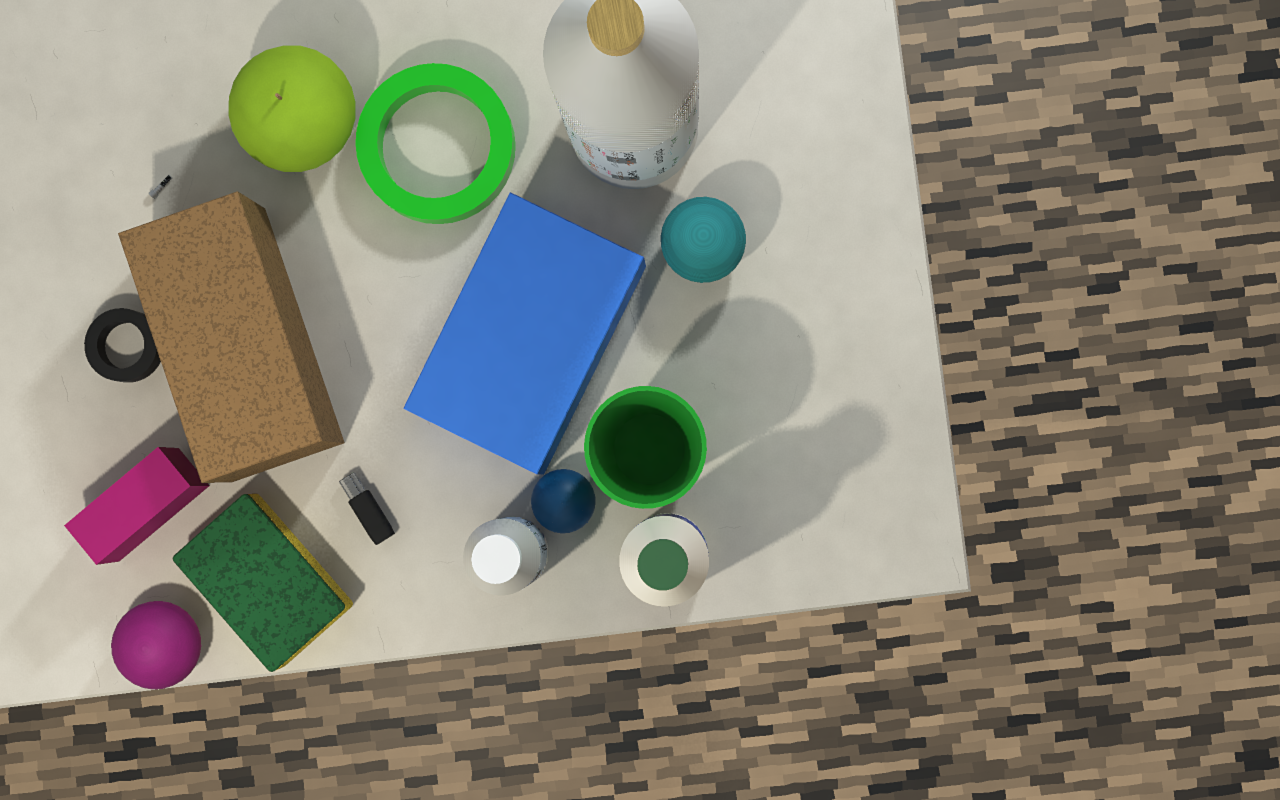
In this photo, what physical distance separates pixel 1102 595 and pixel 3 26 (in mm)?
1136

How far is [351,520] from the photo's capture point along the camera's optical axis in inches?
54.02

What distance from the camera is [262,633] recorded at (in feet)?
4.377

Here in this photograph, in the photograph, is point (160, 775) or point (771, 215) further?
point (160, 775)

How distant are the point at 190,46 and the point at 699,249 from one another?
381mm

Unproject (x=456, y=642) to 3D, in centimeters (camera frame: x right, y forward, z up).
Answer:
(-12.3, 136.7, -16.3)

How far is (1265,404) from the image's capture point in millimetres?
1958

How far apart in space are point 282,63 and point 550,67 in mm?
253

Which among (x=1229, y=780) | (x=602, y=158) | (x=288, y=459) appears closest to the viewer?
(x=602, y=158)

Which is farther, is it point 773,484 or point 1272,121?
point 1272,121

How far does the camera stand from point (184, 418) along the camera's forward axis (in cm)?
129.3

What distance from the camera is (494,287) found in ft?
4.313

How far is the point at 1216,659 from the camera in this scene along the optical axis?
1.950 m

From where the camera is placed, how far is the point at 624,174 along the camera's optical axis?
131.0cm

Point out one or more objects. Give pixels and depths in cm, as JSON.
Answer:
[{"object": "ball", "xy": [156, 645], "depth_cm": 131.5}, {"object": "bottle", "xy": [664, 560], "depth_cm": 119.4}]

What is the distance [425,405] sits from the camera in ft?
4.308

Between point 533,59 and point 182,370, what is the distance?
0.317 m

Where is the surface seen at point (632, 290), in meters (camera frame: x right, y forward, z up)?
(-0.005, 1.354, 0.073)
